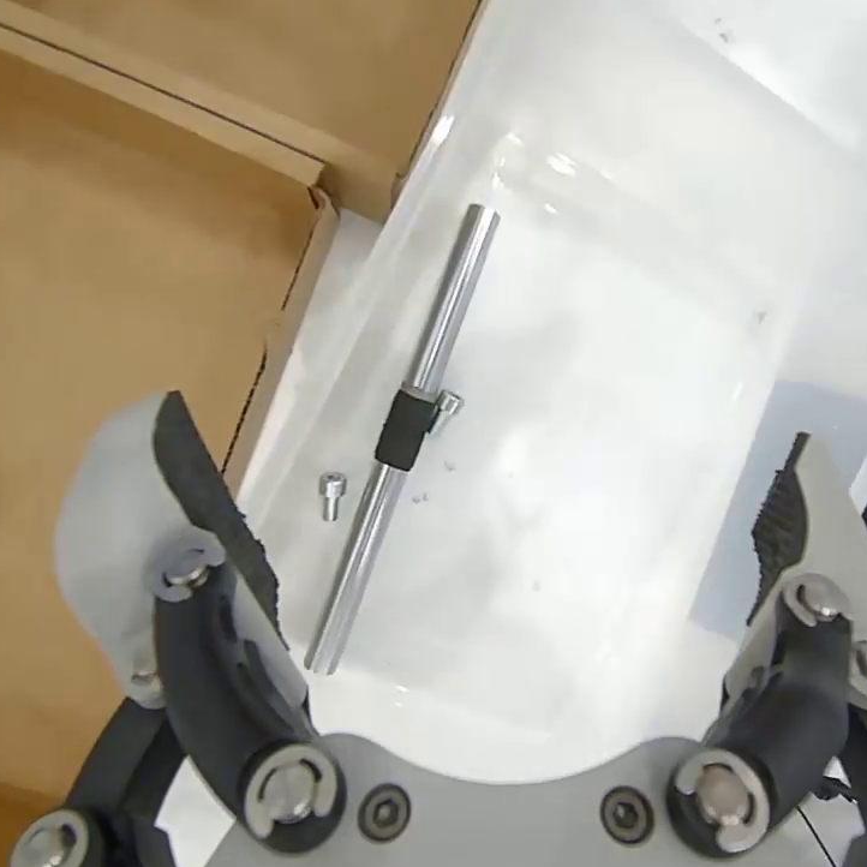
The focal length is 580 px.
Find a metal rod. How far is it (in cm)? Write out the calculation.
Pixel: (428, 353)
Edge pixels: (315, 671), (492, 210)
Apparent size = sqrt((492 - 315)^2 + (671 - 210)^2) = 494 px
Actual size: about 23.4 cm
Depth = focal length * actual size / apparent size = 580 * 23.4 / 494 = 27.5 cm
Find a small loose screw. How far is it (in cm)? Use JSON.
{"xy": [329, 490], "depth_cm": 26.6}
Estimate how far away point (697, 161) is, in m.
0.29
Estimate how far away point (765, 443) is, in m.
0.30
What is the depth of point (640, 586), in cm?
30.0
